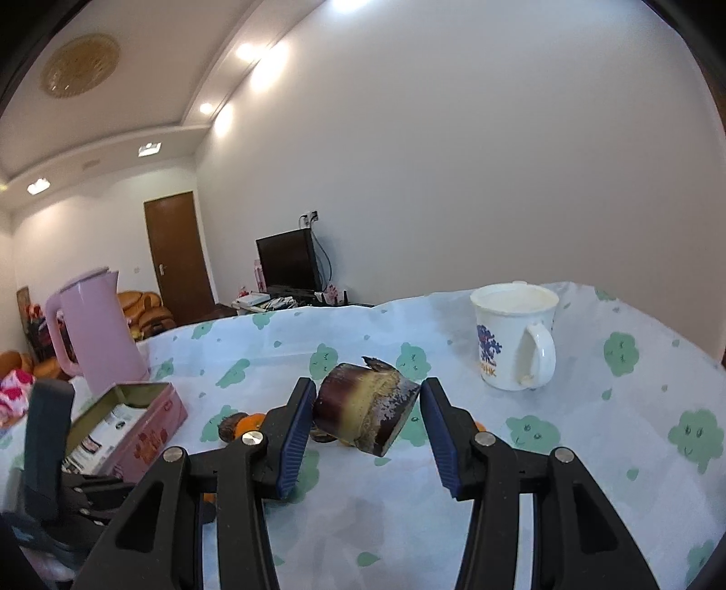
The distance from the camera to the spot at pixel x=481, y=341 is 27.9 cm.
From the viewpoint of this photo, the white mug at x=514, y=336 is 23.8 cm away.
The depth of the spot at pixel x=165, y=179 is 317.6 cm.
